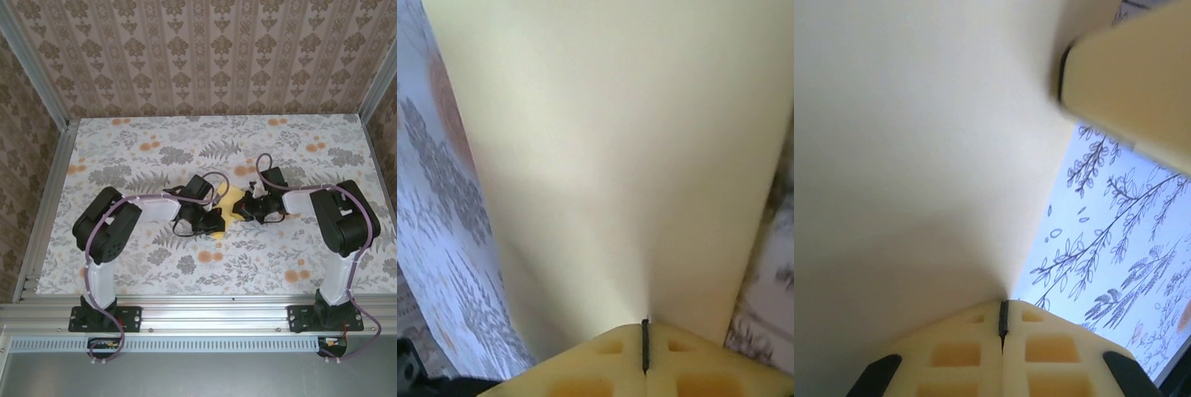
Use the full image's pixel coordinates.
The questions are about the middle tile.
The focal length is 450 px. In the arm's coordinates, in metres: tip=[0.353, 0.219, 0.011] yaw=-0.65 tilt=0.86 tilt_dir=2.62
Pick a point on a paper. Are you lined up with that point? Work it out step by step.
Paper: pixel (626, 94)
Where the gripper would land if lowered vertically: (659, 335)
Offset right in the picture ~ -0.007 m
Offset up in the picture ~ 0.052 m
Picture right, in the arm's axes = (cos(yaw), sin(yaw)) = (cos(-0.65), sin(-0.65)) = (0.796, -0.605)
Picture up, in the arm's axes = (-sin(yaw), cos(yaw)) = (0.605, 0.796)
Move = offset right * picture right + offset up * picture up = -0.007 * (0.796, -0.605) + 0.052 * (0.605, 0.796) = (0.026, 0.046) m
Goal = tip + move = (0.353, 0.219) + (0.026, 0.046) = (0.379, 0.265) m
Length of the move = sqrt(0.026**2 + 0.046**2) = 0.053 m
Lined up (within 0.02 m)? 0.053 >= 0.02, so no
